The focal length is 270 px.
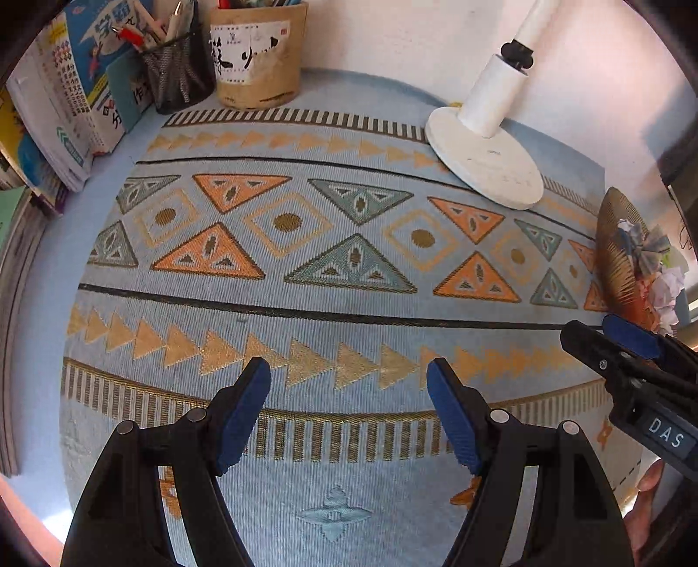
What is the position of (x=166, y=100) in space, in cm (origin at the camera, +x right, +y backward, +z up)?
(-20.9, -19.8, 22.2)

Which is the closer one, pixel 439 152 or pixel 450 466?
pixel 450 466

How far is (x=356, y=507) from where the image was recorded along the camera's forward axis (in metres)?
0.122

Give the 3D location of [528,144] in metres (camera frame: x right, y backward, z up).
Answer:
(0.279, -0.294, 0.225)

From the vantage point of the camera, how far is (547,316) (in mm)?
191

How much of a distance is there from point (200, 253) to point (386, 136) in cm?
20.2

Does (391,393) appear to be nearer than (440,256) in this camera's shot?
Yes

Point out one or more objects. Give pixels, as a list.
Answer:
- black mesh cup [179,74]
- bowl [615,262]

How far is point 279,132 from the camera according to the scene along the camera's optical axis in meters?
0.215

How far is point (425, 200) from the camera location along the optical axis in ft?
0.685

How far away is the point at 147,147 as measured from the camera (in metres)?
0.190

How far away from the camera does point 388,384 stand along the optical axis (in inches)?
6.01

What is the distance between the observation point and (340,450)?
134 millimetres

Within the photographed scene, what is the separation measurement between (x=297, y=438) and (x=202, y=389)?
6.2cm

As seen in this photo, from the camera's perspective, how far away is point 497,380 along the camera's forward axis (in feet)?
0.536

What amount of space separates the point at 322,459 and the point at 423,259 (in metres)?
0.149

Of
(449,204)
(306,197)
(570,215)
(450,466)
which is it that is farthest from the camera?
(570,215)

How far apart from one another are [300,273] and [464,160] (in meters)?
0.188
